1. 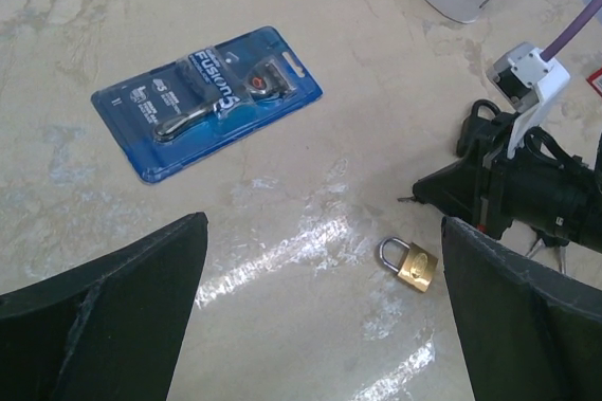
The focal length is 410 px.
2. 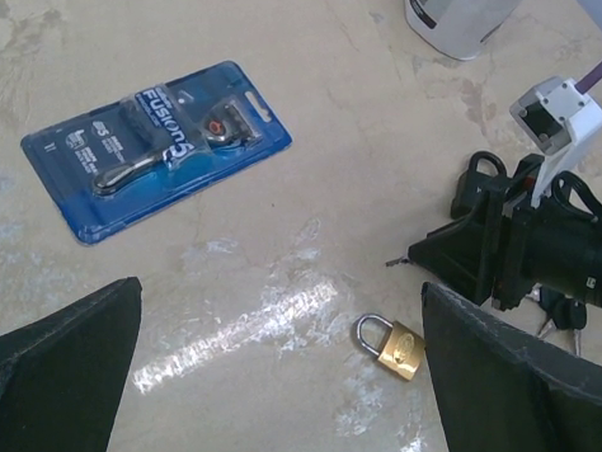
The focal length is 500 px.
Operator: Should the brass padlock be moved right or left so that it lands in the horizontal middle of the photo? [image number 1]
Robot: left
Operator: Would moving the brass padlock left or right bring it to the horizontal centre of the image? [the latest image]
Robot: left
